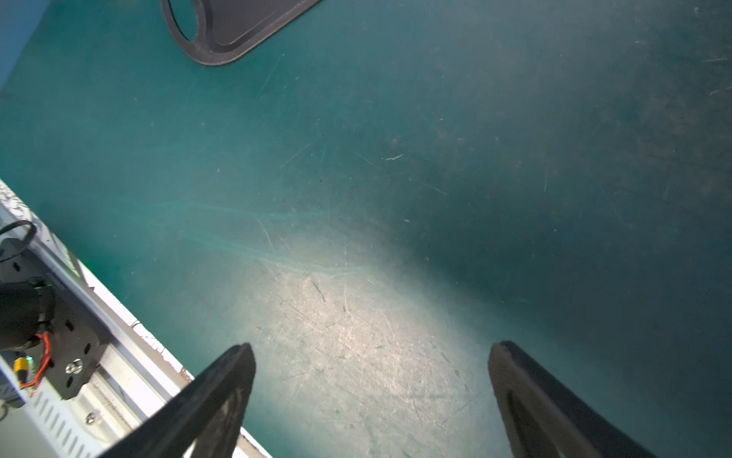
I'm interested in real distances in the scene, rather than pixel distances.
Operator: Determine the distance from pixel (x=308, y=437) to pixel (x=323, y=356).
Robot: 6.1 centimetres
Operator: distance from camera to pixel (x=627, y=418)?
Robot: 16.9 centimetres
Operator: What's the camera depth reading for pixel (x=447, y=201)?
Robot: 21.1 centimetres
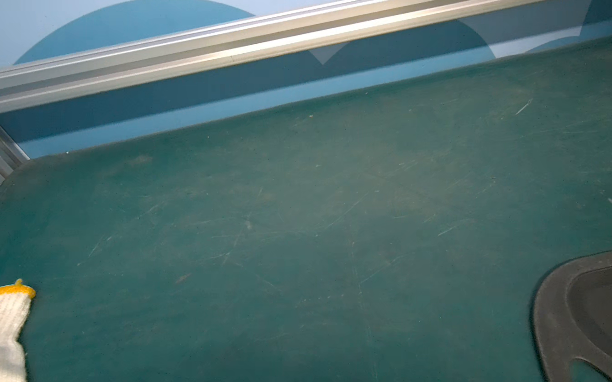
Operator: Determine the distance from pixel (x=181, y=218) to pixel (x=429, y=246).
Robot: 19.6 centimetres
Operator: distance from camera to pixel (x=214, y=44)?
Robot: 33.7 centimetres
Operator: What's the camera depth reading for pixel (x=429, y=246)?
Robot: 20.1 centimetres
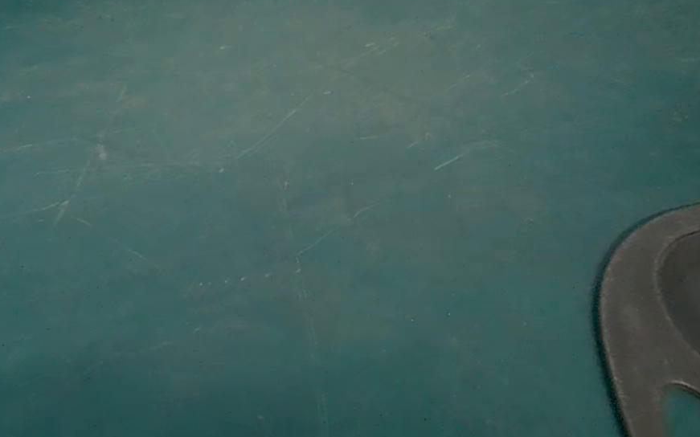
Operator: Determine the distance from pixel (x=42, y=430) to pixel (x=63, y=250).
Robot: 6.2 centimetres
Operator: distance from camera to pixel (x=620, y=330)?
Robot: 19.0 centimetres
Operator: What's the camera depth reading for pixel (x=42, y=430)?
Robot: 15.8 centimetres
